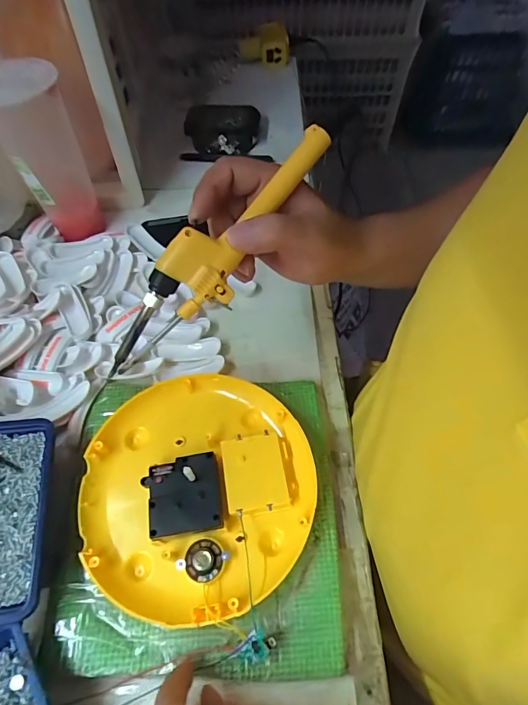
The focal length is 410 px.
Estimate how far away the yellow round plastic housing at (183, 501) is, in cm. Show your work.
Endpoints: (198, 374), (198, 626)
Actual span ≈ 20.7 cm
Apparent span = 626 - 374 = 252 px
Distance from the camera = focal length · actual span / apparent span = 410 · 20.7 / 252 = 33.7 cm
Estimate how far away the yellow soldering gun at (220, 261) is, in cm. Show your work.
Endpoints: (320, 127), (109, 378)
Actual span ≈ 21.6 cm
Apparent span = √((320 - 109)² + (378 - 127)²) = 328 px
Distance from the camera = focal length · actual span / apparent span = 410 · 21.6 / 328 = 27.0 cm
